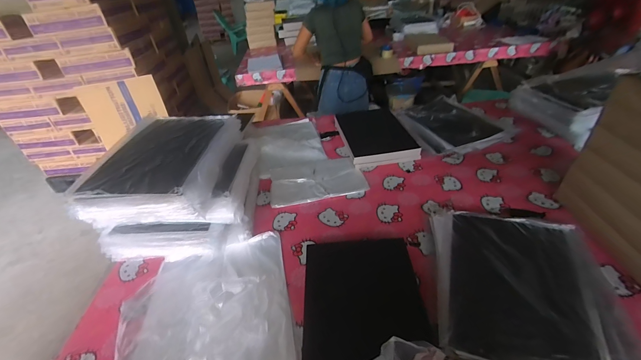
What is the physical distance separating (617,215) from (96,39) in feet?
9.827

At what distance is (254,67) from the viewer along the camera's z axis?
232.3 centimetres

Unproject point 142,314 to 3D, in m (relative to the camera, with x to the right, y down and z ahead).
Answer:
(-0.426, 0.320, 0.692)

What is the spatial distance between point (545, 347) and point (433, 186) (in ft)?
1.771

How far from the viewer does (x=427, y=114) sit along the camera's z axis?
135.3 centimetres

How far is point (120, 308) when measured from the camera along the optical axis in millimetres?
707

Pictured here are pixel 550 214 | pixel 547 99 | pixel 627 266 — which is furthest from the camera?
pixel 547 99

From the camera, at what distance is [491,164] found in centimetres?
109.8

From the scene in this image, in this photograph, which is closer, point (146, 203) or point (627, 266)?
point (146, 203)

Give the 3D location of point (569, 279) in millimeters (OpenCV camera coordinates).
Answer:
(548, 220, 659)

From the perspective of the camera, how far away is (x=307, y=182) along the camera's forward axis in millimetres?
1043

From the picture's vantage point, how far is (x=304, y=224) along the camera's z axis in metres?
0.908

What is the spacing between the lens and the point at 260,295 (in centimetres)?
66.9

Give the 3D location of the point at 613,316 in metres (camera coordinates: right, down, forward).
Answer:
(0.598, 0.280, 0.612)

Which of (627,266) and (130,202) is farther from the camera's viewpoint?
(627,266)

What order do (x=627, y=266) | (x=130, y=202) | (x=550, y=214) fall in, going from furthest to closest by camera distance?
(x=550, y=214) → (x=627, y=266) → (x=130, y=202)

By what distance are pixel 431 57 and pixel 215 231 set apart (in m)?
2.256

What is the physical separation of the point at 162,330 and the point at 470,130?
127.7 centimetres

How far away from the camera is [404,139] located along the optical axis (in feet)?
4.052

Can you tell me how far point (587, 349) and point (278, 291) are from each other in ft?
1.980

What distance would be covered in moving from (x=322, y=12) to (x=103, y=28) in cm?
159.6

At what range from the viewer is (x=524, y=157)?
1.169m

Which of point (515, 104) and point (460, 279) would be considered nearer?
point (460, 279)
